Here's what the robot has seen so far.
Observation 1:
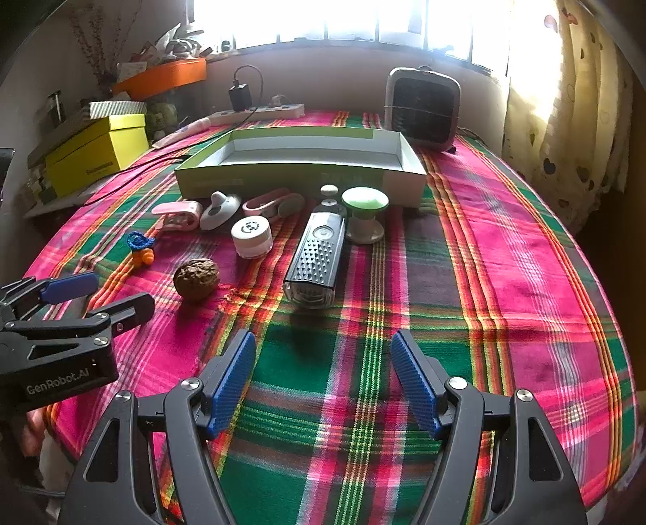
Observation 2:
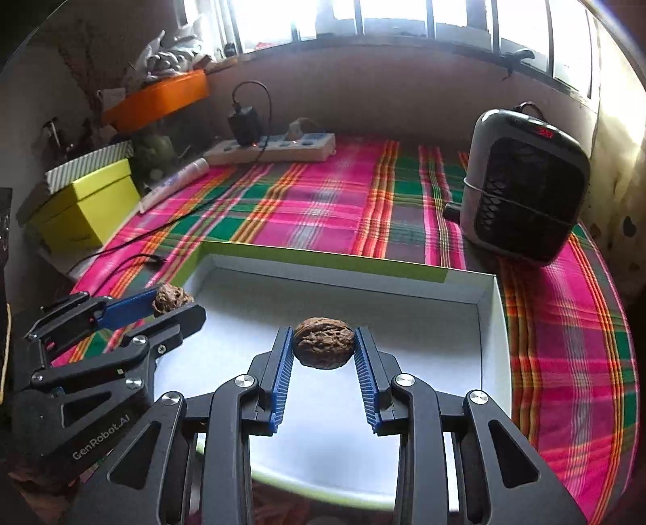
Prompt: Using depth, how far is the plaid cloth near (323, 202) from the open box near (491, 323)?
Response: It comes to 216 mm.

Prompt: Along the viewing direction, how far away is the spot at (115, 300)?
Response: It's about 113 mm away.

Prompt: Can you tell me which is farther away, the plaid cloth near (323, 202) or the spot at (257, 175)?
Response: It would be the spot at (257, 175).

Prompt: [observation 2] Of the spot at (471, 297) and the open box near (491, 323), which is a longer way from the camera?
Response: The spot at (471, 297) is farther.

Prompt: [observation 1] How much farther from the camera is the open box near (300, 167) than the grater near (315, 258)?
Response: I'd say 60 mm.

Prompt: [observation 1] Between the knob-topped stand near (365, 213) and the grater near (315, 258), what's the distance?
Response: It's about 54 mm.

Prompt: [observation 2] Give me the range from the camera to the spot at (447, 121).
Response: It's about 378 mm away.

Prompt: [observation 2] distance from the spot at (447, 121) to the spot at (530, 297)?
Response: About 391 mm apart.

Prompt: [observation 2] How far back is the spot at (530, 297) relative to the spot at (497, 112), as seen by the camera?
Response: Depth difference is 34 mm.

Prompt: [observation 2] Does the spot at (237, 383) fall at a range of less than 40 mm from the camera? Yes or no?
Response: no

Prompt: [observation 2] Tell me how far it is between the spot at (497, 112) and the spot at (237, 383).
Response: They're about 239 mm apart.

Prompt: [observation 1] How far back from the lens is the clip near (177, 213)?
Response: Estimated at 190 mm.

